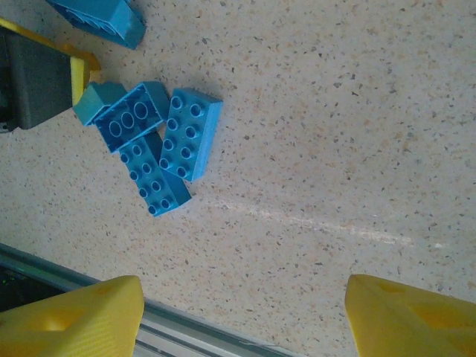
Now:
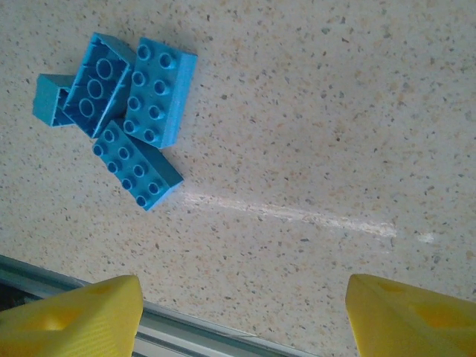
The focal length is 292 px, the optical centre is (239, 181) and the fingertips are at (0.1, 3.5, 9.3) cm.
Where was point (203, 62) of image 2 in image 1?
[228, 107]
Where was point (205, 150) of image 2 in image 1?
[230, 182]
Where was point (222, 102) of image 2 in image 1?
[245, 142]
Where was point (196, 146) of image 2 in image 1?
[222, 178]
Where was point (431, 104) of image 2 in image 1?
[433, 152]
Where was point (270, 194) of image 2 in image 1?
[287, 223]
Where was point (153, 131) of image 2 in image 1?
[185, 168]
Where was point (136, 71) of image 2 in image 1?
[170, 117]
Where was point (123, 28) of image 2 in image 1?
[158, 76]
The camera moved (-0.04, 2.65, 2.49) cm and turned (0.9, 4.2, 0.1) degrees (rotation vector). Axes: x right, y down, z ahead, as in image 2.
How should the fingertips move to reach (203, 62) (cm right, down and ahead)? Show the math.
In image 1: (228, 107)
Lens distortion: small
With the camera's turn undone = (228, 107) rotated by (-0.9, -4.2, -0.1) degrees = (206, 112)
Shift in y = 112 - 62 = 50 px
Pixels from centre = 112 - 181 = -69 px
Depth = (focal length × move down - pixels from centre × move ahead) / shift = (292 × 2.65 - (-69) × 2.49) / 50 = (773.8 - (-171.81)) / 50 = 945.61 / 50 = 18.9 cm
Right of the camera = (x - centre x) × depth / focal length = (203 - 239) × 18.9 / 292 = -2.3 cm
Down from the camera = (y - centre y) × depth / focal length = (62 - 181) × 18.9 / 292 = -7.7 cm
Offset = (right, down, depth) - fingertips = (-2.3, -7.7, 18.9) - (0.1, 3.5, 9.3) = (-2.4, -11.2, 9.6) cm
Is that point where the fingertips would close? no
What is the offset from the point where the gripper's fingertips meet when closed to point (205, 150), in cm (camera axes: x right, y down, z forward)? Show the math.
In image 1: (230, 182)
Lens distortion: small
With the camera's turn undone = (230, 182) rotated by (-0.9, -4.2, -0.1) degrees = (208, 187)
Shift in y = 187 - 150 = 37 px
Pixels from centre = 187 - 181 = 6 px
Depth = (focal length × move down - pixels from centre × move ahead) / shift = (292 × 2.65 - 6 × 2.49) / 37 = (773.8 - 14.94) / 37 = 758.86 / 37 = 20.5 cm
Right of the camera = (x - centre x) × depth / focal length = (205 - 239) × 20.5 / 292 = -2.4 cm
Down from the camera = (y - centre y) × depth / focal length = (150 - 181) × 20.5 / 292 = -2.2 cm
Offset = (right, down, depth) - fingertips = (-2.4, -2.2, 20.5) - (0.1, 3.5, 9.3) = (-2.5, -5.7, 11.2) cm
Is that point where the fingertips would close? no
